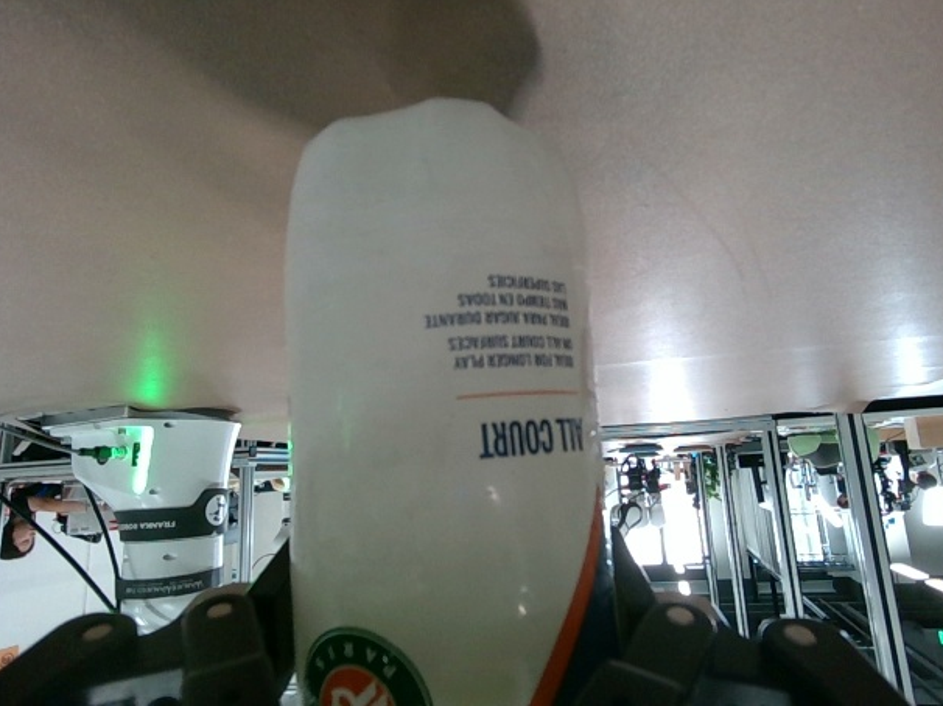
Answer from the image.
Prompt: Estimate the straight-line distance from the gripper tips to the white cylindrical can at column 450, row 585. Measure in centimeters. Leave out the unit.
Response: 6.6

